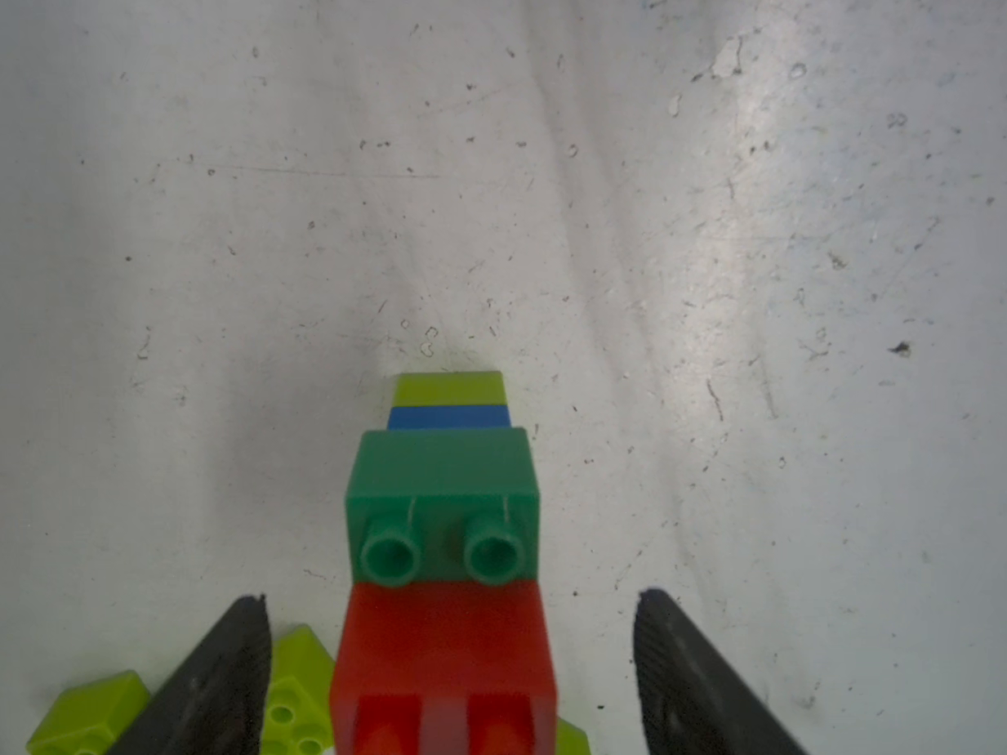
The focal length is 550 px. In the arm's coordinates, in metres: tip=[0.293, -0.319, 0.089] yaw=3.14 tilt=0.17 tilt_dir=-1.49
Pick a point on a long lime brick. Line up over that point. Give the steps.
Long lime brick: pixel (420, 387)
Where the gripper would land: (439, 614)
Gap right in the image ≈ -0.006 m
Gap up in the image ≈ 0.010 m
Image right, in the arm's axes = (cos(yaw), sin(yaw)) = (cos(3.14), sin(3.14)) = (-1.000, 0.002)
Image up, in the arm's axes = (-sin(yaw), cos(yaw)) = (-0.002, -1.000)
Move = gap right * image right + gap up * image up = -0.006 * (-1.000, 0.002) + 0.010 * (-0.002, -1.000) = (0.006, -0.010) m
Target = tip + move = (0.293, -0.319) + (0.006, -0.010) = (0.299, -0.329) m
Distance to move = sqrt(0.006^2 + (-0.010)^2) = 0.012 m
Lined up before the move (within 0.02 m)? 0.012 < 0.02, so yes
